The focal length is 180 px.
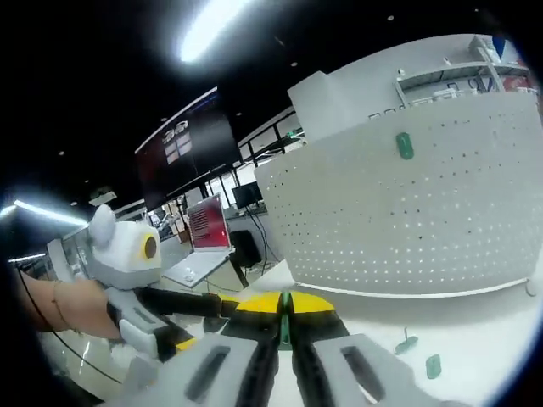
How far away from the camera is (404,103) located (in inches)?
55.09

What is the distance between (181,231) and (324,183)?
4.605 meters

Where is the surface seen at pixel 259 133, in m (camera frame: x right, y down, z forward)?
(-0.612, -1.956, 4.400)

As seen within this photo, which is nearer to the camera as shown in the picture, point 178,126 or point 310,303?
point 310,303

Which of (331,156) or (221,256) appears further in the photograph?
(221,256)

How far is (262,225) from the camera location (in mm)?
2721

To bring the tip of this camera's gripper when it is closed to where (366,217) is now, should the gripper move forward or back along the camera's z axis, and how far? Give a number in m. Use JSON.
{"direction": "forward", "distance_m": 0.188}

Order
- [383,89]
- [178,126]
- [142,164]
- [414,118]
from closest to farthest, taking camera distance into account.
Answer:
[414,118], [178,126], [142,164], [383,89]

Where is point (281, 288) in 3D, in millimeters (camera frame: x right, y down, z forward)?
(-4, 261, 541)

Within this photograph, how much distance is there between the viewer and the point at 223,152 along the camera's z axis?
2.010 feet

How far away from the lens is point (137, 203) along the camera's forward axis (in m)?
4.586

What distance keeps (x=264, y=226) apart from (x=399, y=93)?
2597 mm

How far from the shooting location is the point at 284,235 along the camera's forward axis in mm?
489

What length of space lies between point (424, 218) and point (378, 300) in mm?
220

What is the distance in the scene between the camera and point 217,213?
73.1 cm

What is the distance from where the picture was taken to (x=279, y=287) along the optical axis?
55.6cm

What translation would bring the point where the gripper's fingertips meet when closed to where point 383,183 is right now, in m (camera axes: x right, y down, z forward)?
(0.163, -0.098, 0.145)

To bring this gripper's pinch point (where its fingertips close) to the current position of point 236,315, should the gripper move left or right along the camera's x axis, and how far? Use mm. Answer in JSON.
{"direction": "left", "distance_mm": 33}

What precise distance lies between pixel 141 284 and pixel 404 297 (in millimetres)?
463

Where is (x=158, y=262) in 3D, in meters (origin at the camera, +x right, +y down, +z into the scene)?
(-0.132, 0.058, 0.151)

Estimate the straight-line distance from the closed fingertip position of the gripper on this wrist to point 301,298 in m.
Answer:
0.032

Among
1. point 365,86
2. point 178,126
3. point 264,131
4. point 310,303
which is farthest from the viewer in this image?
point 264,131

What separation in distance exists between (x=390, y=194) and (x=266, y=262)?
2.671 metres

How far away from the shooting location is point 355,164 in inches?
11.69

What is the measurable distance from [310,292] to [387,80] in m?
2.881

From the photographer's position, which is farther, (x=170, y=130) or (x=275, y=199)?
(x=170, y=130)

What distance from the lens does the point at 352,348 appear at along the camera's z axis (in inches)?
1.84
